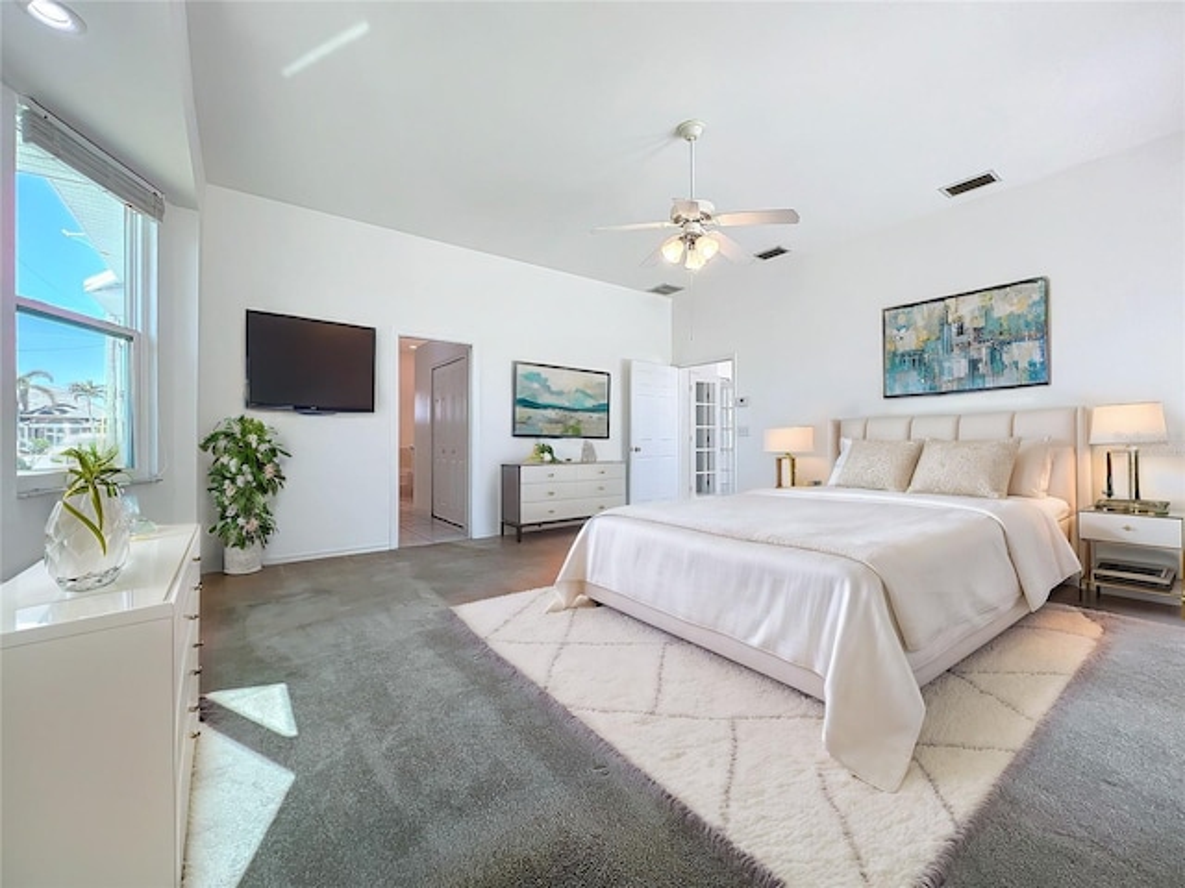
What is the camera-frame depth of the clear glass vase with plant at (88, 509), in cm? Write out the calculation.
Edges: (92, 445), (85, 591)
Real size parallel to the image plane ≈ 36.6 cm
Size in the image = √((92 - 85)² + (591 - 445)²) = 146 px
Focal length ≈ 500 px
Depth = focal length × real size / size in the image = 500 × 36.6 / 146 = 125.3 cm
